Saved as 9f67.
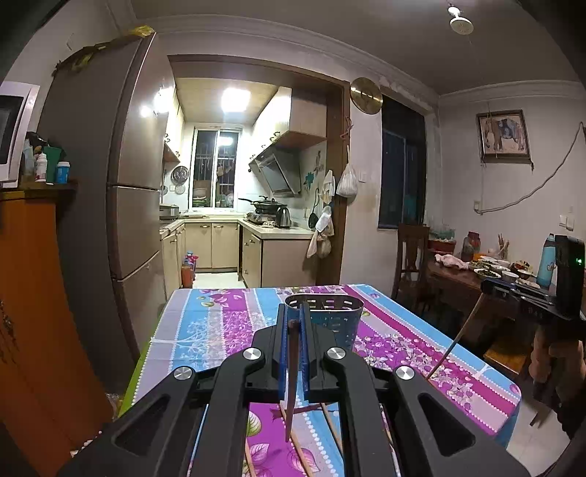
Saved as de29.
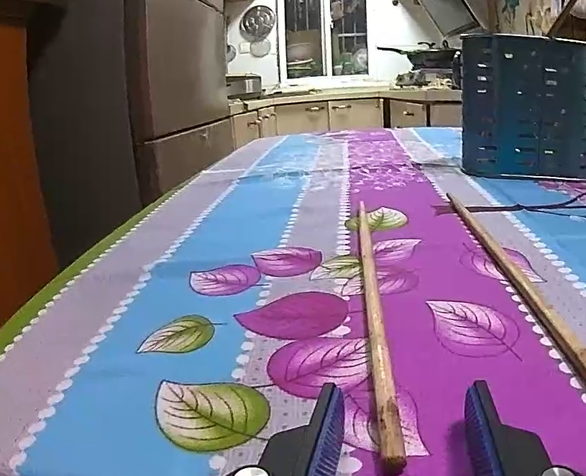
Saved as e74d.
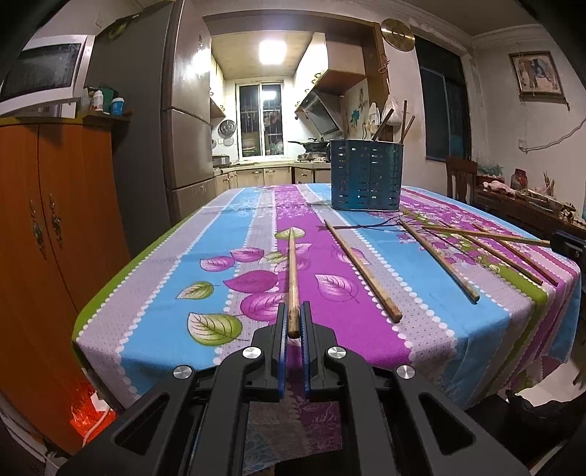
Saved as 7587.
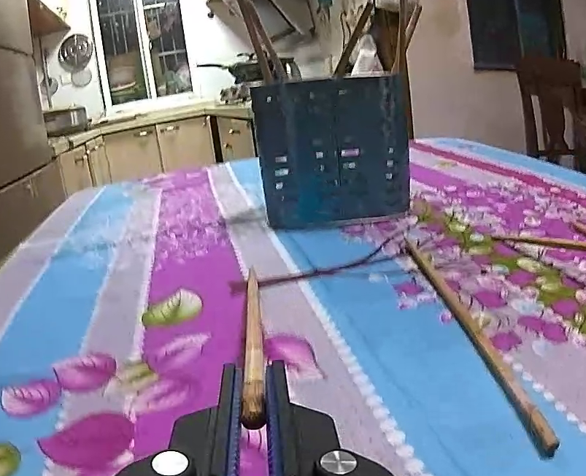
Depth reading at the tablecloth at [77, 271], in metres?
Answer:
0.390m.
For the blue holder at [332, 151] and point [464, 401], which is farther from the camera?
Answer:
The blue holder at [332, 151].
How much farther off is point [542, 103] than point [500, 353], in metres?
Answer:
1.645m.
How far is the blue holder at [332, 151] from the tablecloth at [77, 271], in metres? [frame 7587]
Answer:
0.266m.
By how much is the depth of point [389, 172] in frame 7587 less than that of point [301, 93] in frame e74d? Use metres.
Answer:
2.072m.
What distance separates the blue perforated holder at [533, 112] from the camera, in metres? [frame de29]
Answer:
0.361m.
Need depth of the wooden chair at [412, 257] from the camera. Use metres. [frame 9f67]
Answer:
2.031m.
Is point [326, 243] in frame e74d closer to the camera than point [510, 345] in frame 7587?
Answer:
No.
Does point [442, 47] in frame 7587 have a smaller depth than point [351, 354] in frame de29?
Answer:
No.
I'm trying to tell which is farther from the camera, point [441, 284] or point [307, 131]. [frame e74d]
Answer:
Point [307, 131].
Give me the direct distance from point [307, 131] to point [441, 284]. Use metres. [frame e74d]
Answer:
3.730m.
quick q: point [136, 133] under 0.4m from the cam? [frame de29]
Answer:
No.
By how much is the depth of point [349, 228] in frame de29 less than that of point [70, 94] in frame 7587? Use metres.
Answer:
2.858m.
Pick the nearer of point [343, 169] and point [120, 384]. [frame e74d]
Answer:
Point [120, 384].
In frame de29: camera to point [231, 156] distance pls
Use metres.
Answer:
0.670m.
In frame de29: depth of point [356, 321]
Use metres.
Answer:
0.182m.
